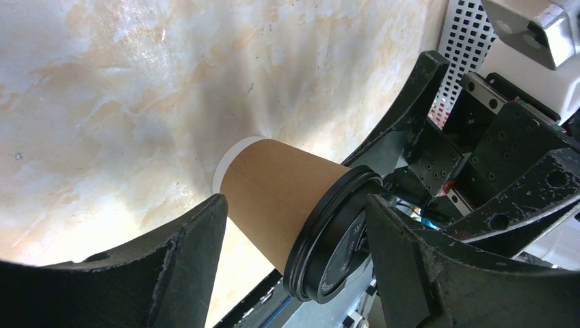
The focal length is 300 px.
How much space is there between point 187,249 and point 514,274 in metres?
0.086

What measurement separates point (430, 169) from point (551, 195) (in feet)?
0.318

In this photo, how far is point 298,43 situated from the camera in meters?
0.212

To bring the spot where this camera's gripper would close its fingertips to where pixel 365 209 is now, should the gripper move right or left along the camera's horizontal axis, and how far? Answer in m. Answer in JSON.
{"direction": "right", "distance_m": 0.036}

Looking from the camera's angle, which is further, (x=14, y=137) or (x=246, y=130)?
(x=246, y=130)

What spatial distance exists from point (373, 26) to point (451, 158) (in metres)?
0.151

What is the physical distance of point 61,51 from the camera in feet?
0.367

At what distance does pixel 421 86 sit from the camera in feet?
0.673

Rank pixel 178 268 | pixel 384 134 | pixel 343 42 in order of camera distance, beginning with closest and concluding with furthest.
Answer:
pixel 178 268 < pixel 384 134 < pixel 343 42

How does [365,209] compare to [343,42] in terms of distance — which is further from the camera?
[343,42]

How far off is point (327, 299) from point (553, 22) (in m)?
0.177

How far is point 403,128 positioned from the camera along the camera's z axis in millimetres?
222

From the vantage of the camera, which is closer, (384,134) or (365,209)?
(365,209)

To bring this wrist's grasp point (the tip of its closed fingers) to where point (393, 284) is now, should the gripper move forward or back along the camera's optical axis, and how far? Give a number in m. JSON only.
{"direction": "back", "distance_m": 0.044}

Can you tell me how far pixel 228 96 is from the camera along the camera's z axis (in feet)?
0.602

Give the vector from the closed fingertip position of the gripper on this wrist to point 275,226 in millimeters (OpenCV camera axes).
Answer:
(-11, 16, 17)

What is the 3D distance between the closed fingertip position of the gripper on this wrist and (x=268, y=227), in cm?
3.1

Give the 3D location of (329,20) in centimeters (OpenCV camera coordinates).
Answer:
(2.6, -11.1, 22.6)

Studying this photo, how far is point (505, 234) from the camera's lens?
0.559ft

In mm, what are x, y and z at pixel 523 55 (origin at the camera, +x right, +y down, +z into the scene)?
(128, -61, 163)

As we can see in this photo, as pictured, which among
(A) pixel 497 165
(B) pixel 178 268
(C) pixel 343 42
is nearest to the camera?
(B) pixel 178 268

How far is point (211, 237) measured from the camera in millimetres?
122

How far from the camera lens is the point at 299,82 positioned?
0.761ft

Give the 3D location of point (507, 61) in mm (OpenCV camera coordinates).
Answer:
(126, -61, 173)

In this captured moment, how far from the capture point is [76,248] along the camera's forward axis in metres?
0.150

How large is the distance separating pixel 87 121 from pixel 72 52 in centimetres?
2.9

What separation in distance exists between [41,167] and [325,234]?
0.131 m
